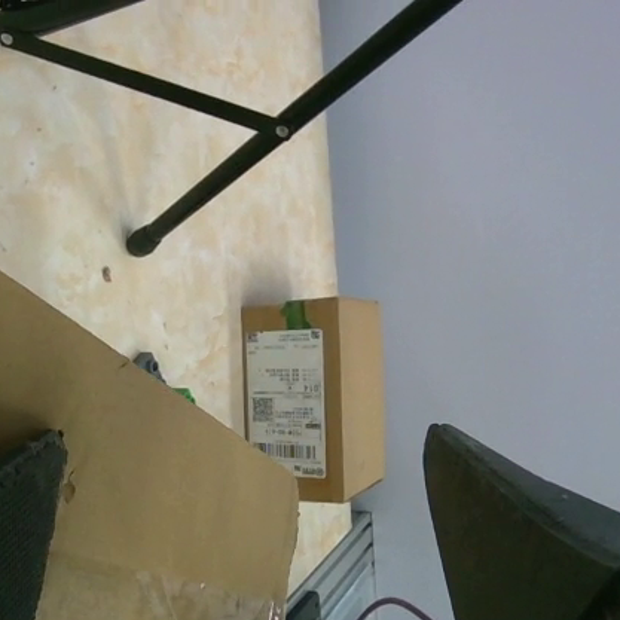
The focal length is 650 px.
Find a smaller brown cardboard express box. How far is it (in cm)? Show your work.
Position in the image: (311, 338)
Endpoints: (312, 301), (317, 500)
Apparent size = √((317 − 312)² + (500 − 301)²) = 199 px
True size ≈ 17.4 cm
Distance = focal length × true size / apparent size = 650 × 17.4 / 199 = 56.8 cm
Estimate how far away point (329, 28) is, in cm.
82.1
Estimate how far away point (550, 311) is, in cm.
74.6
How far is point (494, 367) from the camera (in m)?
0.786
